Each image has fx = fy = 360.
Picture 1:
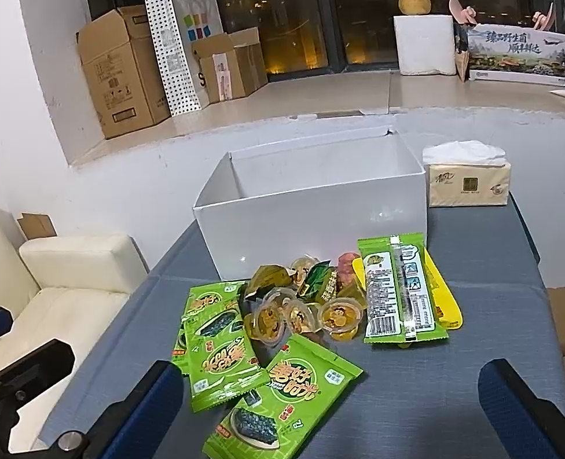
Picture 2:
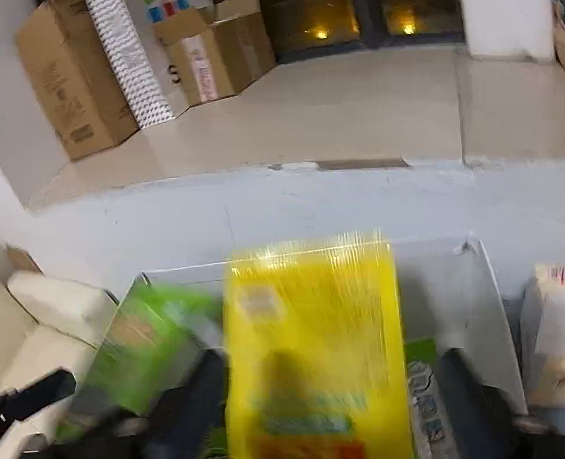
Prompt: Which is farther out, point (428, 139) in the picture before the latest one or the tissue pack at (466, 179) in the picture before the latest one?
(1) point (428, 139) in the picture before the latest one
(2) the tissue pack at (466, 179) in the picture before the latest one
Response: (1) point (428, 139) in the picture before the latest one

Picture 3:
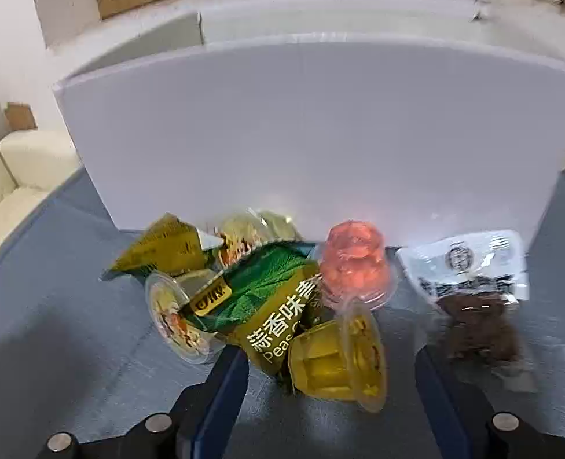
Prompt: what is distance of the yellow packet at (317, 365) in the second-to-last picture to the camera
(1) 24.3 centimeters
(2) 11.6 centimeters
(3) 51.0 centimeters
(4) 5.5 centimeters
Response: (2) 11.6 centimeters

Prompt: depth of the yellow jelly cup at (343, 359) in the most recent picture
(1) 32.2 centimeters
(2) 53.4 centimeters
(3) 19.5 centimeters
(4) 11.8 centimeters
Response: (4) 11.8 centimeters

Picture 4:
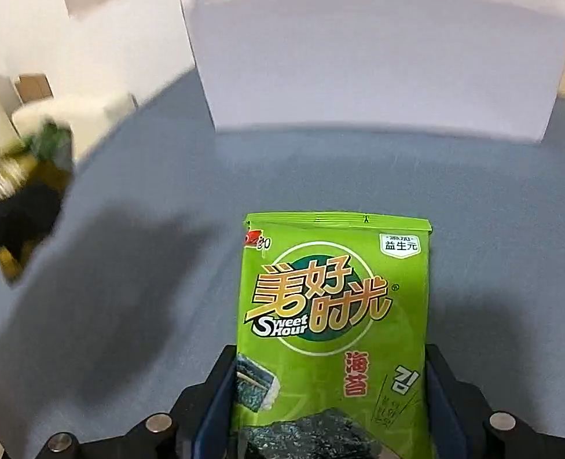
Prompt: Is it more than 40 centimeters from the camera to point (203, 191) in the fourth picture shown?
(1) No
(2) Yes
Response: (1) No

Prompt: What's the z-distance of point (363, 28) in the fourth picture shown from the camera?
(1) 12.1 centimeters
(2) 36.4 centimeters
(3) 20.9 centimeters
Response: (3) 20.9 centimeters

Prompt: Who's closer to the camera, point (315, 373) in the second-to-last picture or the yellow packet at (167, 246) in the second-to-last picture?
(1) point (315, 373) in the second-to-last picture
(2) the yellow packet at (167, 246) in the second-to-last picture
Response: (1) point (315, 373) in the second-to-last picture

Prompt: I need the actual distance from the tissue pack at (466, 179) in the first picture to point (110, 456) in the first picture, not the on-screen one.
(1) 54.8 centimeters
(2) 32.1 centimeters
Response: (1) 54.8 centimeters

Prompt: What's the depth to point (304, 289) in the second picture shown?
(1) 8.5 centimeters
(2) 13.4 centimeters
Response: (2) 13.4 centimeters

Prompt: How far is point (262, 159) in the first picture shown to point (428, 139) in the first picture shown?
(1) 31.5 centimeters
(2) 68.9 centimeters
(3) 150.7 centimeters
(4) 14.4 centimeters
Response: (1) 31.5 centimeters

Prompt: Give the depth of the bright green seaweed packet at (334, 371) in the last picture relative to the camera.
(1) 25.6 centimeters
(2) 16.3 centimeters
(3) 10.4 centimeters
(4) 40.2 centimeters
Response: (3) 10.4 centimeters

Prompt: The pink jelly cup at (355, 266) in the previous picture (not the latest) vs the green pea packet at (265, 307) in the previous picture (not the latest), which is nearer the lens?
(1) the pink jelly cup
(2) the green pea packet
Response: (2) the green pea packet

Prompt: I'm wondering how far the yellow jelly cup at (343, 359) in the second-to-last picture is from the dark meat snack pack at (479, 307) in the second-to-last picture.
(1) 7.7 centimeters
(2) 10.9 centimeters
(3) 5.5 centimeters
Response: (1) 7.7 centimeters

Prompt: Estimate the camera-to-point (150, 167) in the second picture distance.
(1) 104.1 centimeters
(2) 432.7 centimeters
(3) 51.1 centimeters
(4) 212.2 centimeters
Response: (3) 51.1 centimeters

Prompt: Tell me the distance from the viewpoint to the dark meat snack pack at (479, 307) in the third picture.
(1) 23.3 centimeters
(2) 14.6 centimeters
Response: (2) 14.6 centimeters

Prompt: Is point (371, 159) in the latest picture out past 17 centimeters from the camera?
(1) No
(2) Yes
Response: (2) Yes

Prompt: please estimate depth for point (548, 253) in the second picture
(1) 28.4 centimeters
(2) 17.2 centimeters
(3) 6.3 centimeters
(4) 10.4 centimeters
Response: (1) 28.4 centimeters

